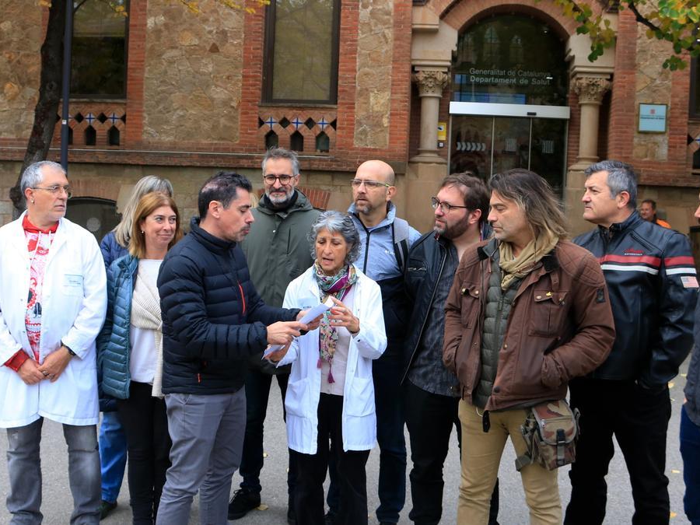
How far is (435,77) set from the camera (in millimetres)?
14941

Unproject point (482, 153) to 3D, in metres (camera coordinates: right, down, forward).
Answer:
(2.56, -2.10, 15.92)

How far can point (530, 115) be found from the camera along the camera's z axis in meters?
15.7

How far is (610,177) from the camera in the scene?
4.37 metres

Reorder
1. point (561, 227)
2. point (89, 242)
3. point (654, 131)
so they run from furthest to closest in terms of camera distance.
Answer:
point (654, 131)
point (89, 242)
point (561, 227)

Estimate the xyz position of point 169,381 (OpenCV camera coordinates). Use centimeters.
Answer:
(-91, 60, 422)

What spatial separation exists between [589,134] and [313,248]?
37.5 feet

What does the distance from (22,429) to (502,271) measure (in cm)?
269

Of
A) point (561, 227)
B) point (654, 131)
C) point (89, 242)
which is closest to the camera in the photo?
point (561, 227)

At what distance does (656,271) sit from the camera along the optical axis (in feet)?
13.9

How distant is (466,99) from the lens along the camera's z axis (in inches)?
629

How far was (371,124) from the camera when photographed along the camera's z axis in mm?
14585

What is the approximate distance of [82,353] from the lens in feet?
15.1

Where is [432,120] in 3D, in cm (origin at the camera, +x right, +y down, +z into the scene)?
(152, -261, 1518)

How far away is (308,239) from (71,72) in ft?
40.9

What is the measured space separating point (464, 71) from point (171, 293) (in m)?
12.8

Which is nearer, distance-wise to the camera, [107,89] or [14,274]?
[14,274]

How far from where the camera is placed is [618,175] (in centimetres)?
438

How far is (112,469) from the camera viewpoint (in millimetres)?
5304

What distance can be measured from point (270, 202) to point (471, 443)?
6.89 feet

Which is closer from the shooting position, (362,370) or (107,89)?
(362,370)

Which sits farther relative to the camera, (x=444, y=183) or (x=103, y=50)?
(x=103, y=50)

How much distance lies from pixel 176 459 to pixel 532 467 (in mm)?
1762
